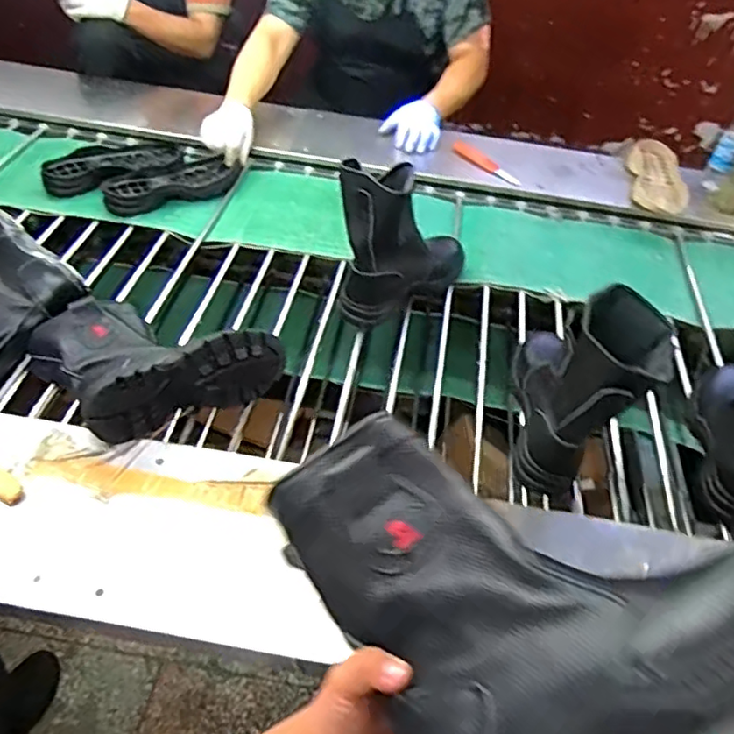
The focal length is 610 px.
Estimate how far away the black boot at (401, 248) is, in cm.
104.6
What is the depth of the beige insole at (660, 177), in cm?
145.5
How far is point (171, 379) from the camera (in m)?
0.852
